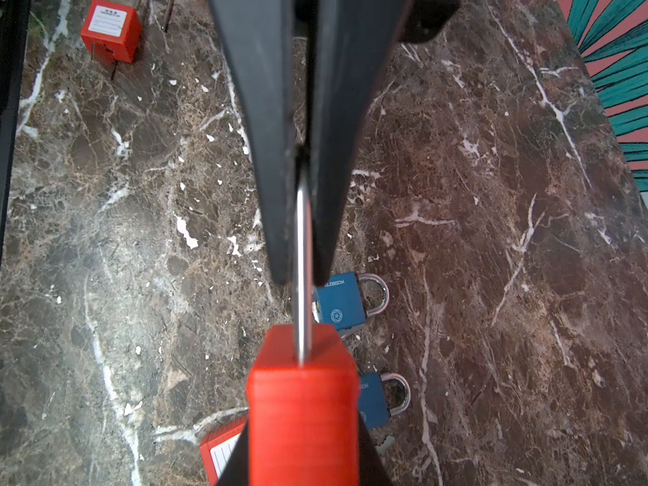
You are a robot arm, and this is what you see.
1. How far off is the thin metal key at pixel [301, 261] from whoever took this picture?
A: 5.7 cm
B: 10.6 cm
A
2. Tell me the distance between the thin metal key at pixel [301, 261] and the red padlock at pixel [303, 403].
A: 9.7 cm
B: 19.2 cm
C: 4.9 cm
D: 2.5 cm
D
3. Farther one, the red padlock at pixel [303, 403] or the spot at [546, 223]?
A: the spot at [546, 223]
B: the red padlock at pixel [303, 403]
A
